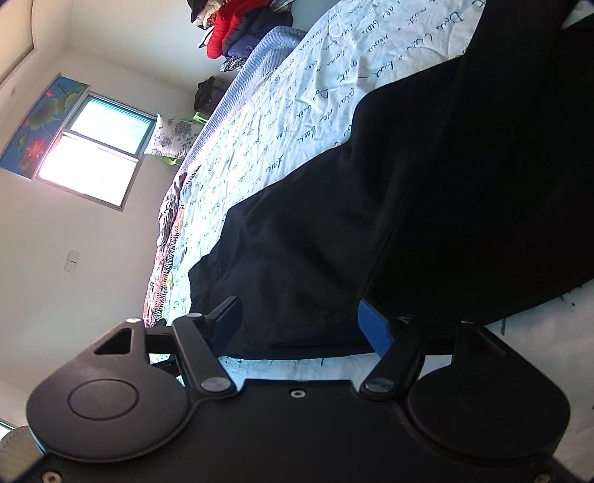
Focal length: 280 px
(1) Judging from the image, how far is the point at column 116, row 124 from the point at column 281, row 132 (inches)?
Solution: Roughly 108.7in.
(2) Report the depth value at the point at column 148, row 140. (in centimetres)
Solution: 238.6cm.
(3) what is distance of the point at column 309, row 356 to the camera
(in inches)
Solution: Roughly 8.1in.
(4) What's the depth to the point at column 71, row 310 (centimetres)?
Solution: Somewhere near 164.1cm.
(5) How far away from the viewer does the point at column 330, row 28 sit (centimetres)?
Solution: Maybe 41.2cm.
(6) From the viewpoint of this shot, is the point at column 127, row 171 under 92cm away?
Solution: no
